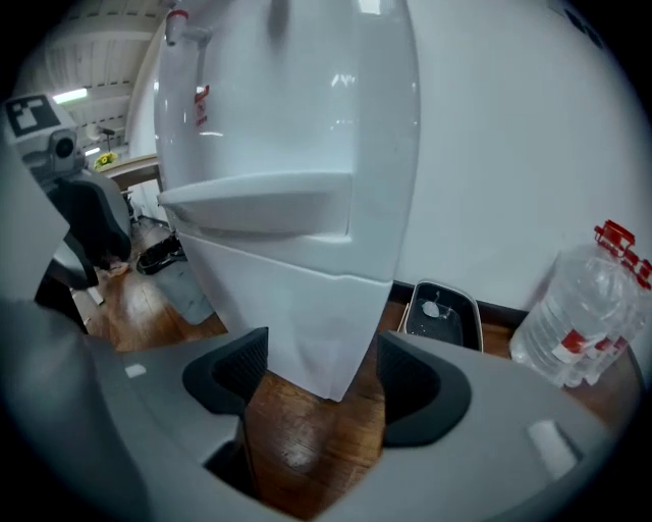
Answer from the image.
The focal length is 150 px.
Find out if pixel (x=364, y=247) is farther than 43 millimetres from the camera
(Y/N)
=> Y.
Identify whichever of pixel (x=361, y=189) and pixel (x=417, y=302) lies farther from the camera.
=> Pixel (x=417, y=302).
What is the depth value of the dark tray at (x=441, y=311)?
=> 328 millimetres.
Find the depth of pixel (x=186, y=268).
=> 367 millimetres.
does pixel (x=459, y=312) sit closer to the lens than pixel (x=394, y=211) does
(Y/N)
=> N.
